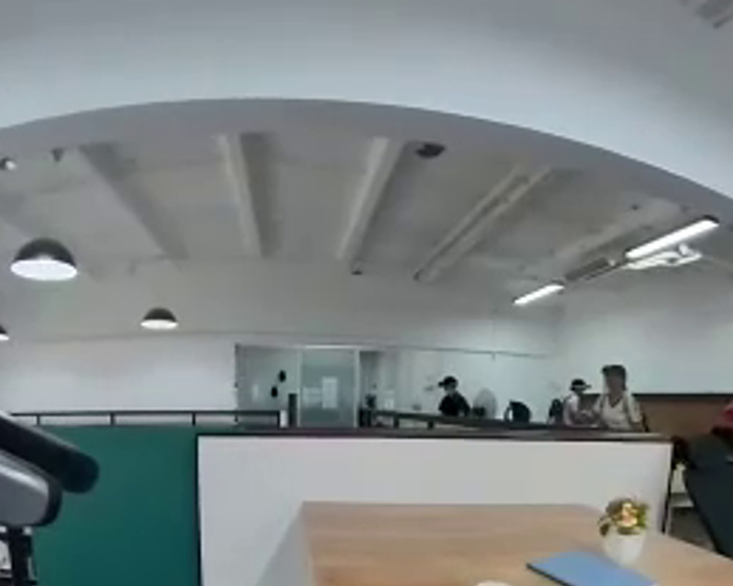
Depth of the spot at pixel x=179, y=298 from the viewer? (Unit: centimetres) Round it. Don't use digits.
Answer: Six hundred sixty-two centimetres.
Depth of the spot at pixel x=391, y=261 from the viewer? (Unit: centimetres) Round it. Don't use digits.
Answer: Seven hundred eighteen centimetres.
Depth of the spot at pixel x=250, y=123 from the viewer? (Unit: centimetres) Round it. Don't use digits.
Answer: One hundred seventy-four centimetres.
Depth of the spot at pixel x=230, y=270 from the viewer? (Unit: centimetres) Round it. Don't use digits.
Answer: Six hundred eighty-seven centimetres.
